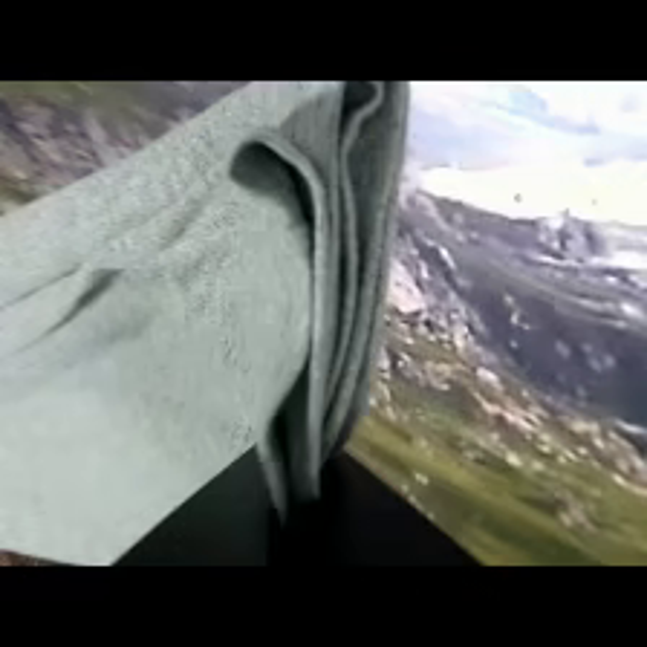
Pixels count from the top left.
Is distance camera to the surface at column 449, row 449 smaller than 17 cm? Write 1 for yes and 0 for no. 0
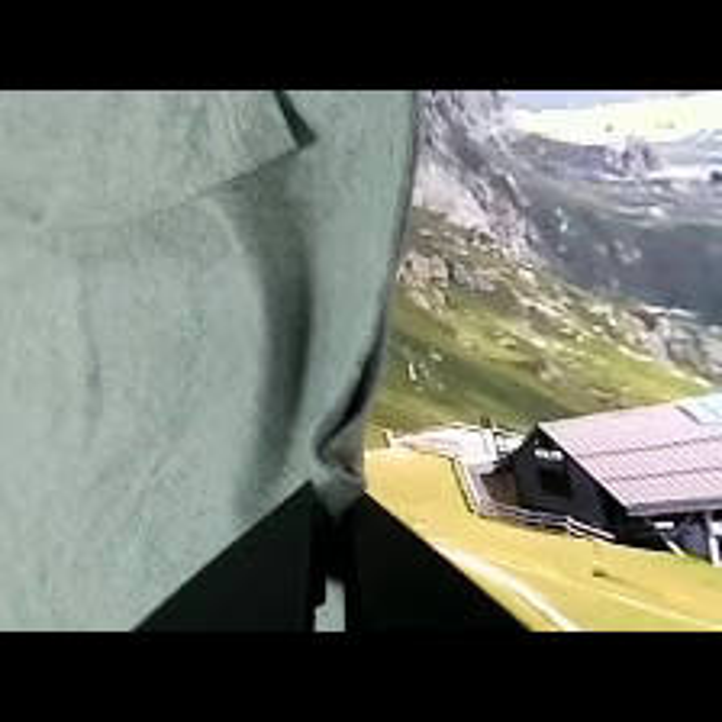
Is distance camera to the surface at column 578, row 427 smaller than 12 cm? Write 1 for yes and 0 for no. 0
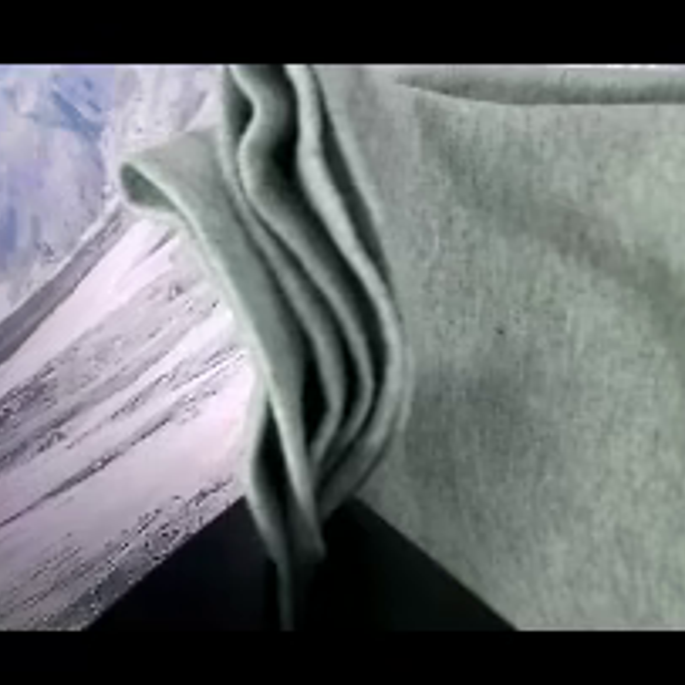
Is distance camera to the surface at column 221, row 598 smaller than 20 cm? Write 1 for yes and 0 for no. 1
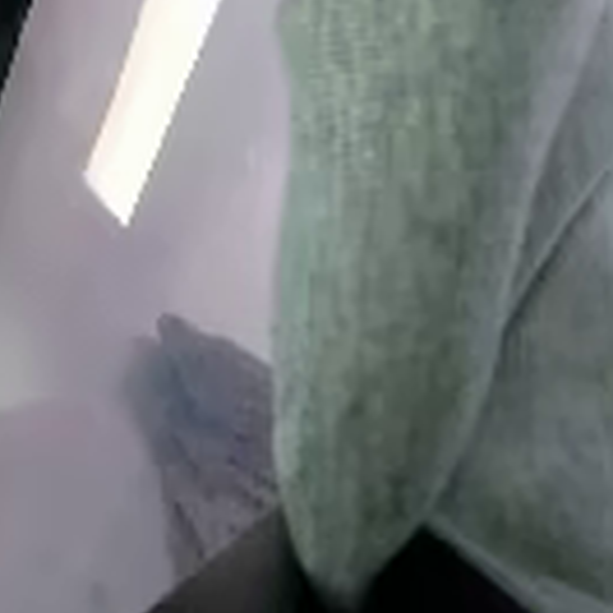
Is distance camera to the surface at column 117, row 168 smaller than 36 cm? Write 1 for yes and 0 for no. 0
